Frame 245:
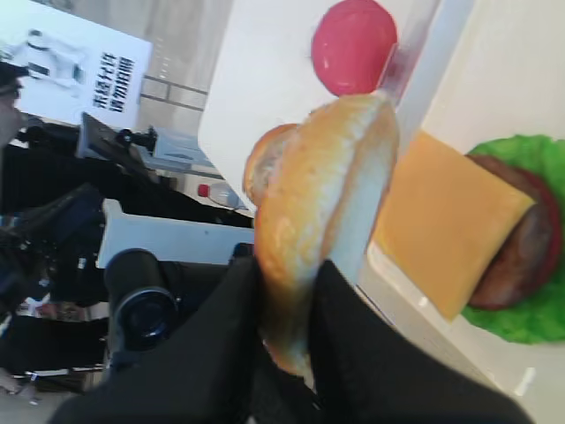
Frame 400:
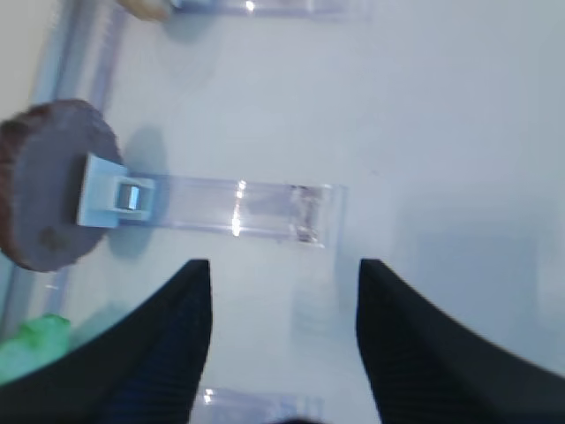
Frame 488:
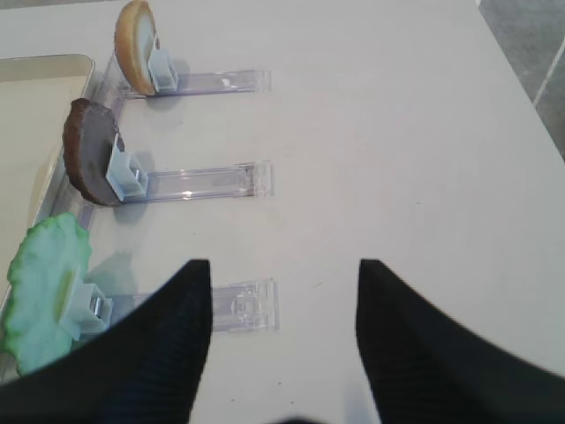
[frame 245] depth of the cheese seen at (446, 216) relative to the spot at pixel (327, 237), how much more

14.7 centimeters

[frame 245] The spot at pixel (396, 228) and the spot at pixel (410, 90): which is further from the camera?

The spot at pixel (410, 90)

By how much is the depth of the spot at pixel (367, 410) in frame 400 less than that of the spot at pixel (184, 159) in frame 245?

108.6 centimeters

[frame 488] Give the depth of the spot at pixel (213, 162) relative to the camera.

42.4 centimeters

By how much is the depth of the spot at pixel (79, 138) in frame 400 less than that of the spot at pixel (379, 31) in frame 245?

12.3 centimeters

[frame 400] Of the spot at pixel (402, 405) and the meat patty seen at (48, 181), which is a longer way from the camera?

The meat patty seen at (48, 181)

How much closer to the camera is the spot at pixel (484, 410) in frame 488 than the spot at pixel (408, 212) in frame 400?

19.5 centimeters

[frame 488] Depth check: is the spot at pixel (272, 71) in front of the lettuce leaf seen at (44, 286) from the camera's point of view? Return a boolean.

False

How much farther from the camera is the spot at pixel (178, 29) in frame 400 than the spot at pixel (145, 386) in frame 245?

22.2 centimeters

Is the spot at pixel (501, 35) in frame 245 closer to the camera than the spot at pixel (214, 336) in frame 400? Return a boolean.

False

